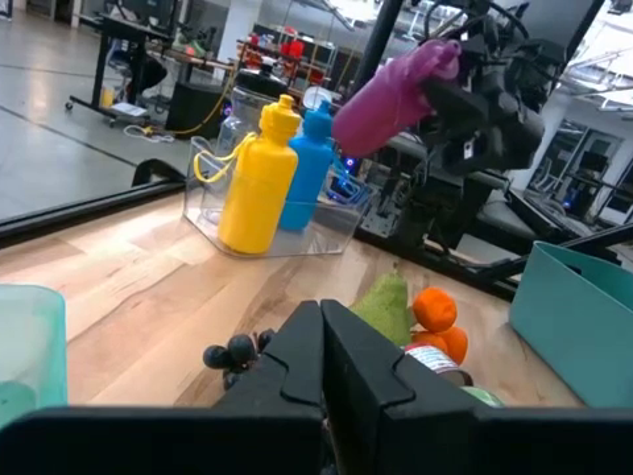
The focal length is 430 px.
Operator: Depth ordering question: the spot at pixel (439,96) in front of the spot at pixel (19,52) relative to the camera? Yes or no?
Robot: Yes
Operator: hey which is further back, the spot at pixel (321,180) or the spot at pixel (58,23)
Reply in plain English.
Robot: The spot at pixel (58,23) is further.
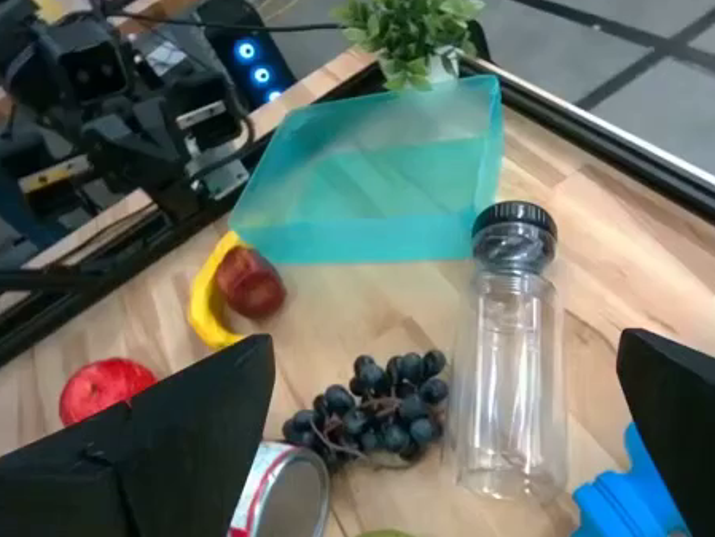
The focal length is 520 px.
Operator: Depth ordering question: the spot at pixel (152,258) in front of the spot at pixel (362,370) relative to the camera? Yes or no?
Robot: No
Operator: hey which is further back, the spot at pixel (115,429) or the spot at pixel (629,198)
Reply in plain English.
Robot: The spot at pixel (629,198) is further.
